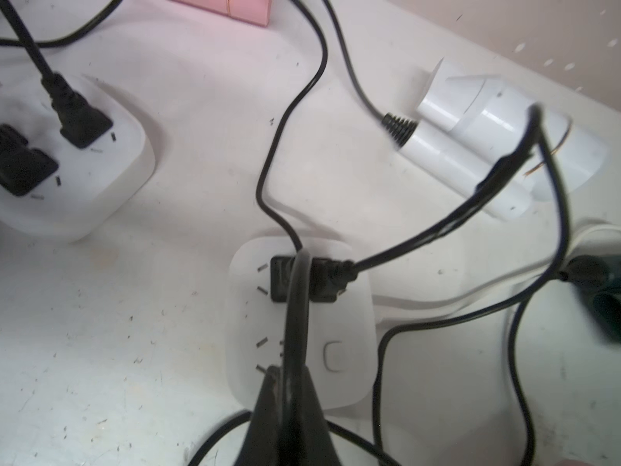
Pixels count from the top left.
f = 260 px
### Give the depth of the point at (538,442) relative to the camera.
About 8.6 in.

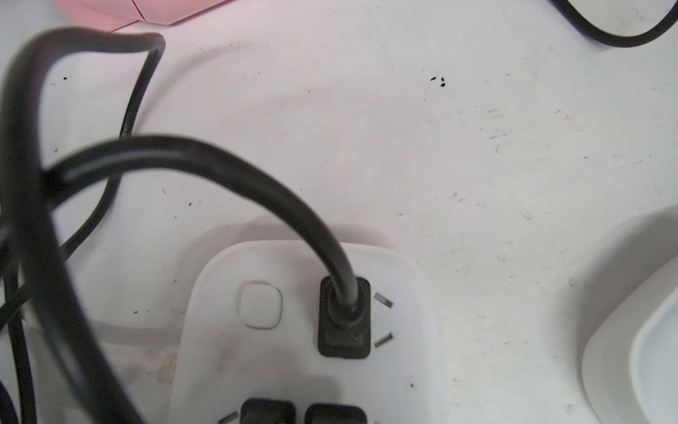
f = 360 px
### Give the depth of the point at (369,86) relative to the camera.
About 8.0 in.

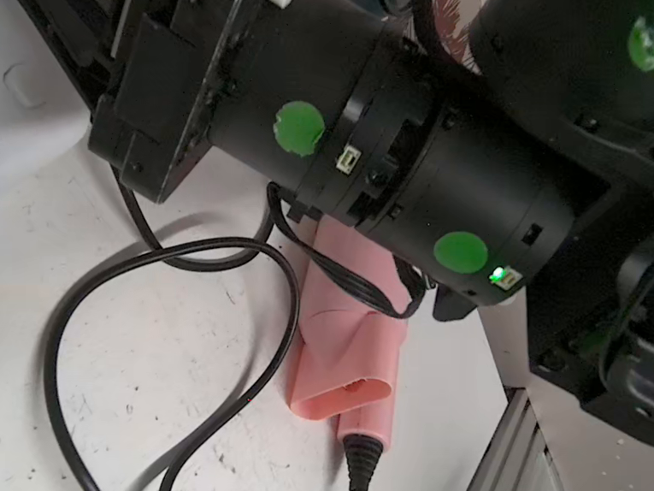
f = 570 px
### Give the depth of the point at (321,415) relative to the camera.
About 13.1 in.

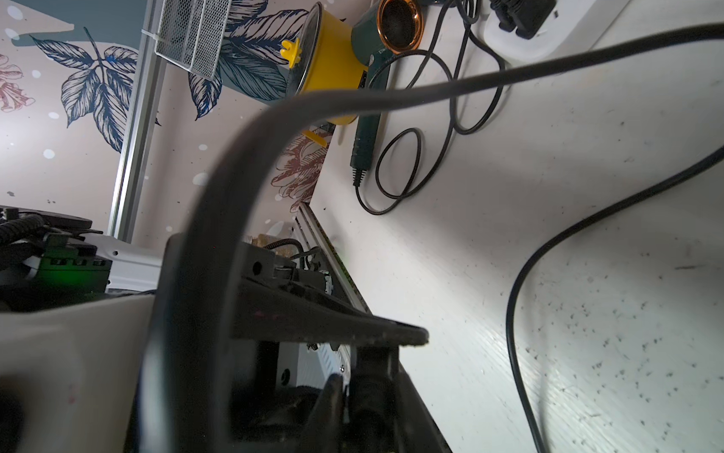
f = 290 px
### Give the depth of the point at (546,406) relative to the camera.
About 7.6 in.

